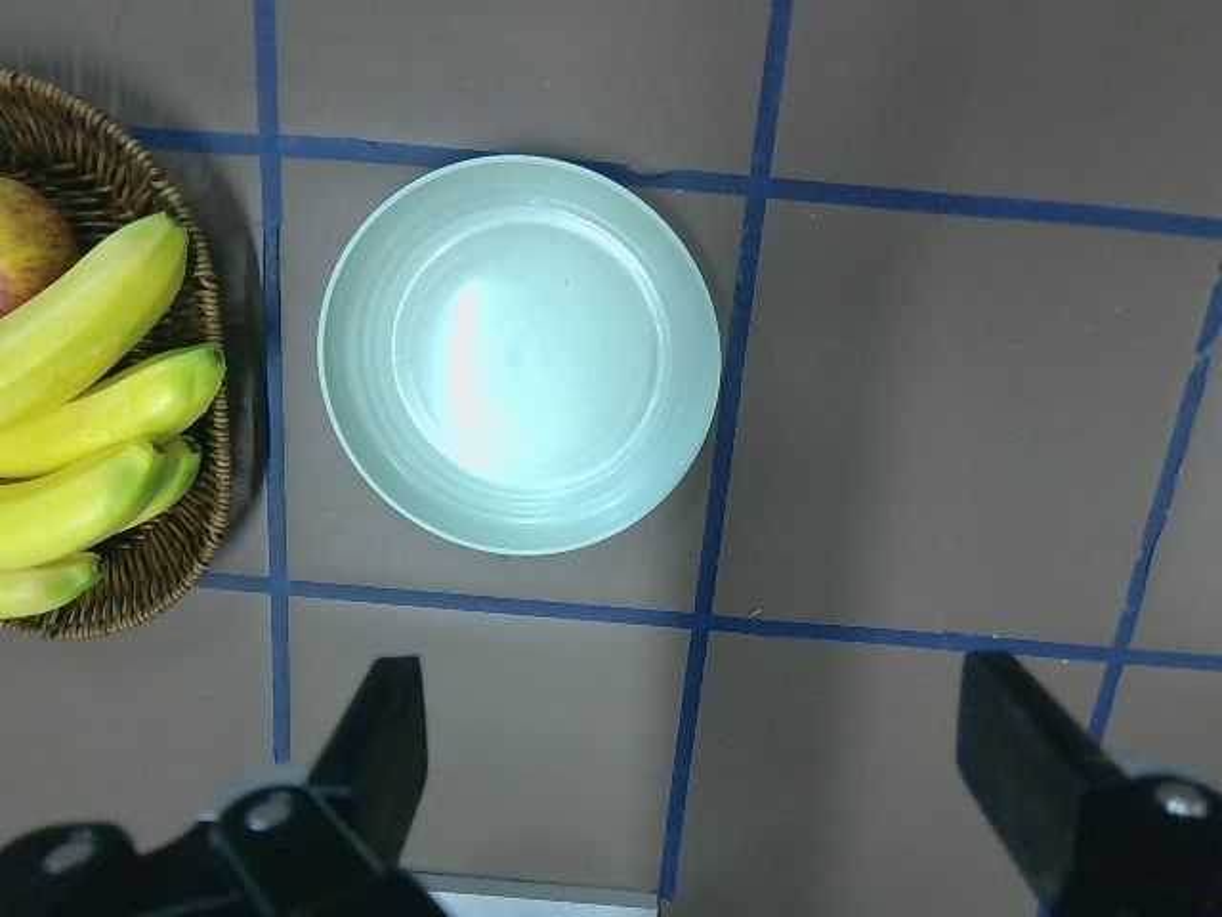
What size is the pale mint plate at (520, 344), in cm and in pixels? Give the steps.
Physical span ≈ 19.6 cm
Opposite edges: (317, 354), (718, 354)
Span in pixels = 718 - 317 = 401 px
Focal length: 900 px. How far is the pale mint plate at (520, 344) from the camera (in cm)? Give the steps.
Distance = focal length · physical span / span in pixels = 900 · 19.6 / 401 = 44.0 cm
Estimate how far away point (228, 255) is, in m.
0.450
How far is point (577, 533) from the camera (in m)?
0.468
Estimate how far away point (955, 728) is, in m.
0.526
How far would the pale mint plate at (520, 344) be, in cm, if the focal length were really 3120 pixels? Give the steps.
Distance = focal length · physical span / span in pixels = 3120 · 19.6 / 401 = 152.5 cm
